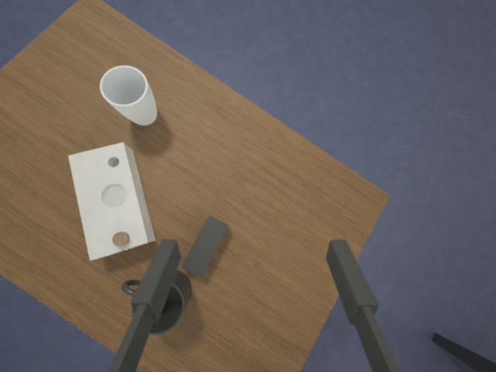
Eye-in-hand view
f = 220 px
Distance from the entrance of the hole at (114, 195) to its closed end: 5mm
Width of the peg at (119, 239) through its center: 25mm
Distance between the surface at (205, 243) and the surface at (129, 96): 345mm
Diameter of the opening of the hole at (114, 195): 45mm
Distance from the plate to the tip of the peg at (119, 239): 10mm
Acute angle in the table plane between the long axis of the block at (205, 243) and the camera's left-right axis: 63 deg
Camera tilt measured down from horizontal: 78 deg
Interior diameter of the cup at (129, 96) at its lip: 74mm
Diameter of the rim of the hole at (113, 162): 21mm
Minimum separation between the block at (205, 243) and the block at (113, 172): 73mm
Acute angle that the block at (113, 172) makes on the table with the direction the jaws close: 72 deg
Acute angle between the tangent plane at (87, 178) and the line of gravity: 90 deg
